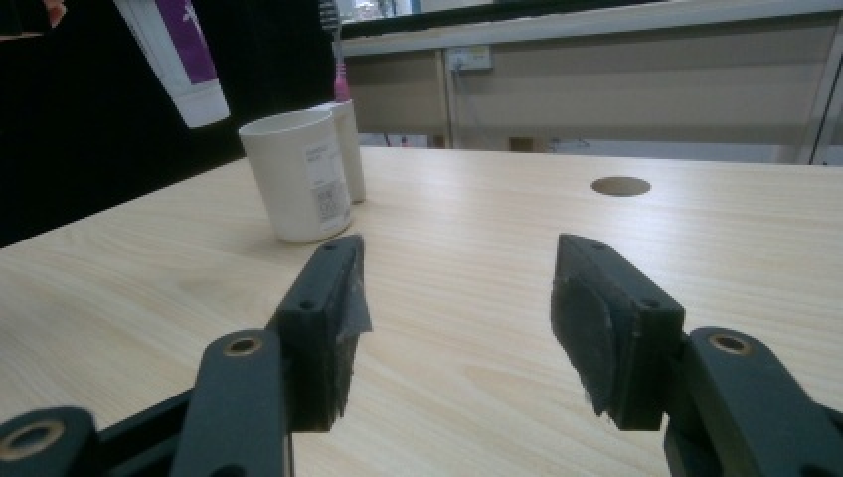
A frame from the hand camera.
To reach the white tube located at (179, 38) from the image centre, should the gripper move away from or towards the image's left edge?
[a] towards
[b] away from
Answer:
[a] towards
If the gripper ignored the item closer to the image's bottom edge, which of the white tube or the cup would it pick?
[a] the white tube
[b] the cup
Answer:
[a] the white tube
